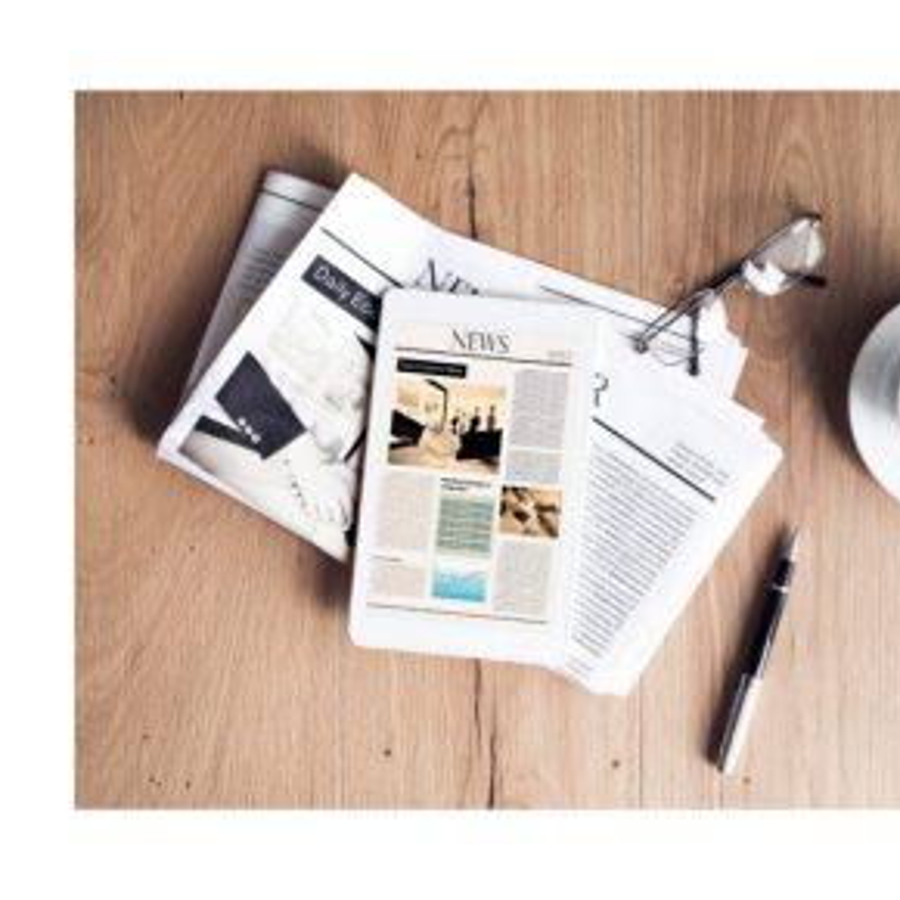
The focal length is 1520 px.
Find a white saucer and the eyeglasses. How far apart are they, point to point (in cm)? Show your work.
White saucer: pixel (886, 408), depth ≈ 83.5 cm
Eyeglasses: pixel (752, 274), depth ≈ 86.6 cm
Difference in the image plane ≈ 10.4 cm
Depth difference = 86.6 - 83.5 = 3.1 cm
Distance = √(difference in the image plane² + depth difference²) = √(10.4² + 3.1²) = 10.9 cm
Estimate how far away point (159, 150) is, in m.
0.885
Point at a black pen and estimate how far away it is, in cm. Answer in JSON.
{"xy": [758, 659], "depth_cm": 87.0}
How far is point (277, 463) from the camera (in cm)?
86.3
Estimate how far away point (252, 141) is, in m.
0.885
